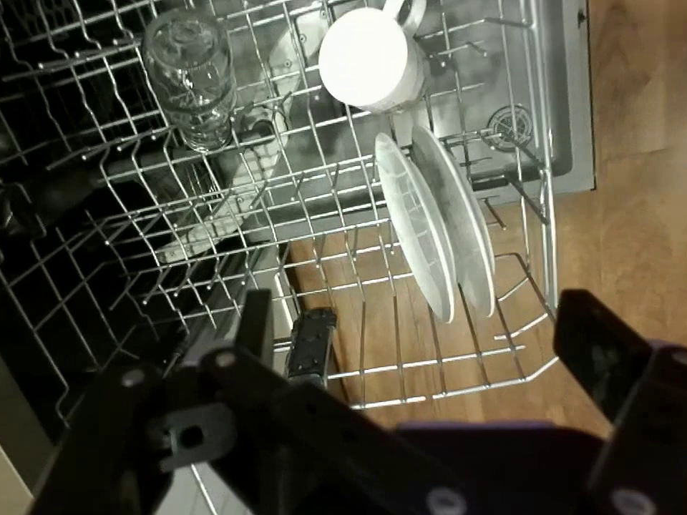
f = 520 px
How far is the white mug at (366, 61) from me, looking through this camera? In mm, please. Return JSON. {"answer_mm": 451}
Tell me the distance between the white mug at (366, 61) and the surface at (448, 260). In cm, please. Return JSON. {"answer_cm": 18.5}
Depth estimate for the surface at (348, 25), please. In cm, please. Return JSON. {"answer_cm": 44.3}
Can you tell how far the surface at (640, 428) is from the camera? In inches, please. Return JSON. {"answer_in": 3.4}
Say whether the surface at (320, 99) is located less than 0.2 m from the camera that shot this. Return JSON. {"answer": false}
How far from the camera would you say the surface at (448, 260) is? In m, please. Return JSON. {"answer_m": 0.465}
